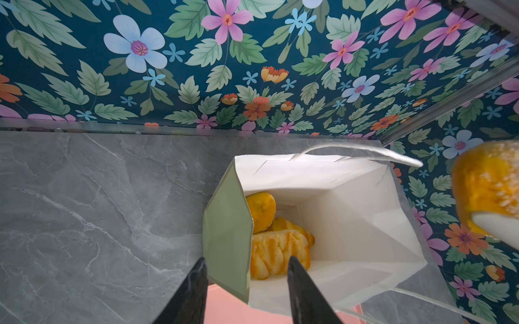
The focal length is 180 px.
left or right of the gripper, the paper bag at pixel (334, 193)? right
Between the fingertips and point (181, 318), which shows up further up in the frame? the fingertips
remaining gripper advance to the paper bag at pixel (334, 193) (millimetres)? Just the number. 198
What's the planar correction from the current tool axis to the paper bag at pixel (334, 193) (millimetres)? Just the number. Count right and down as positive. 152, 98
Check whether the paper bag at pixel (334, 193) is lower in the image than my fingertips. no
